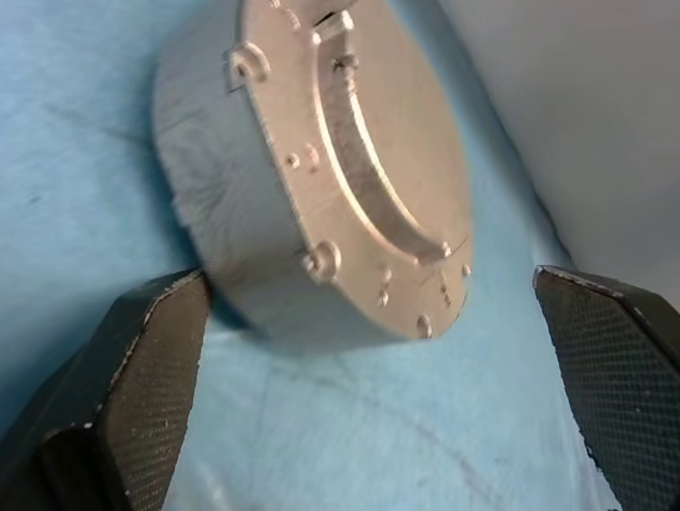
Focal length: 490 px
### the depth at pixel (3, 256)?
Looks like 3.1 in.

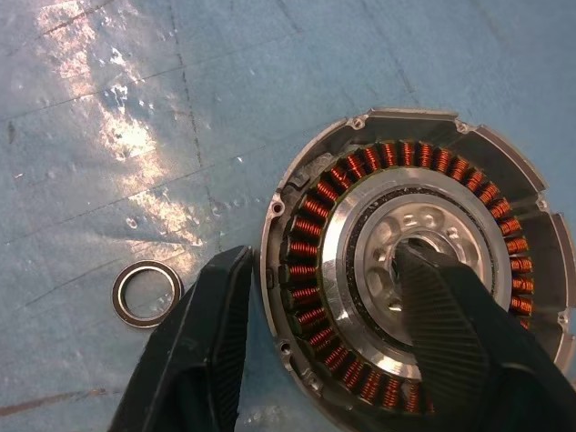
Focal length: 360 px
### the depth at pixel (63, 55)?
Looks like 4.7 in.

